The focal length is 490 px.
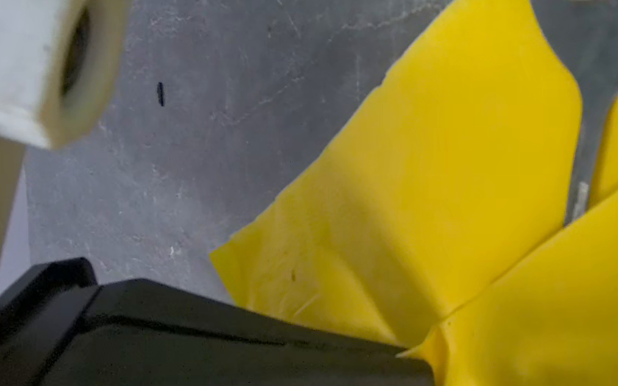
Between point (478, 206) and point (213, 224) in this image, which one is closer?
point (478, 206)

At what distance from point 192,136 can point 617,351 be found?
19.8 cm

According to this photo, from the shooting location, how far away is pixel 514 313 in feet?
0.33

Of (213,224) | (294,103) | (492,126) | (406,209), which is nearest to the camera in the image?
(492,126)

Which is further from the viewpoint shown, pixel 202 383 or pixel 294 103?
pixel 294 103

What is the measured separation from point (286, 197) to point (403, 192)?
58mm

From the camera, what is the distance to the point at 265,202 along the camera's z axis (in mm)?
195

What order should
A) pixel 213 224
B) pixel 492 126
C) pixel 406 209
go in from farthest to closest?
pixel 213 224 > pixel 406 209 > pixel 492 126

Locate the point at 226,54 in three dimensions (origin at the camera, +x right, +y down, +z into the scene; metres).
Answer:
(-0.030, -0.051, 0.211)

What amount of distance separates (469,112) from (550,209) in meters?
0.03

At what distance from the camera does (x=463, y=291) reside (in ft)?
0.39

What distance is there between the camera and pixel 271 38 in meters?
0.18

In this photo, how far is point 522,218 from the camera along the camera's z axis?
10.3cm

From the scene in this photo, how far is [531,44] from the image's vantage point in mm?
98

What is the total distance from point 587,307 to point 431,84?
0.06 m

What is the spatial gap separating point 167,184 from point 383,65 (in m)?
0.16

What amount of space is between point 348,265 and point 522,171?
0.07 m

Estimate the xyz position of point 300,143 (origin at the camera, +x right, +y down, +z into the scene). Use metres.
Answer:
(-0.001, -0.016, 0.175)

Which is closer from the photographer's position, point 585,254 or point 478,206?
point 585,254

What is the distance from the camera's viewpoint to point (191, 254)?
253mm

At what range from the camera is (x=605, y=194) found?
8.6cm

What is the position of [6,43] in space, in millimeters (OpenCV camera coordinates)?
(-44, -21, 90)

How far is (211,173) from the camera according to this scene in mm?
229
